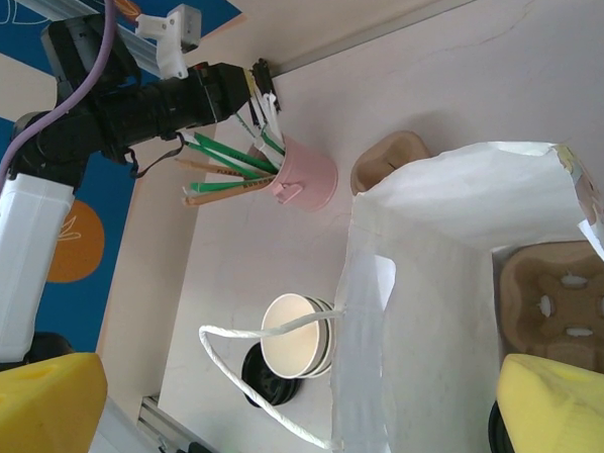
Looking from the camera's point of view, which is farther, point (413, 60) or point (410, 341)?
point (413, 60)

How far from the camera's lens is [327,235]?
0.61 m

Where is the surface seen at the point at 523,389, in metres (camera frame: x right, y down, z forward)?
(0.047, 0.035, 0.084)

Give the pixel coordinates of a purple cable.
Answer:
(104, 44)

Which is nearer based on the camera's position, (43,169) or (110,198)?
(43,169)

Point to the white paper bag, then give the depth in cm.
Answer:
[419, 292], 29.7 cm

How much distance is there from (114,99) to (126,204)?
483 mm

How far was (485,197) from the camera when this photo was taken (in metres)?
0.24

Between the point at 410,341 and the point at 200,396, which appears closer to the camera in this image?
the point at 410,341

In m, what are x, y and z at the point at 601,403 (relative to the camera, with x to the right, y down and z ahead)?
(0.052, 0.031, 0.068)

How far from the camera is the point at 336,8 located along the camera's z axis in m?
0.64

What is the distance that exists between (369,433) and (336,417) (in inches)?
1.14

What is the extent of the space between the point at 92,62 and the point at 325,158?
34.8cm

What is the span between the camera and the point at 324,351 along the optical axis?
15.71 inches

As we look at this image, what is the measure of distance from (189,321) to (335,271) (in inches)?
15.12

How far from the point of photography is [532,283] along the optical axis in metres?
0.38

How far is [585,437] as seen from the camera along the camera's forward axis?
0.07m

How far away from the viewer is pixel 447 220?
0.945 ft

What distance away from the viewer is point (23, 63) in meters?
0.70
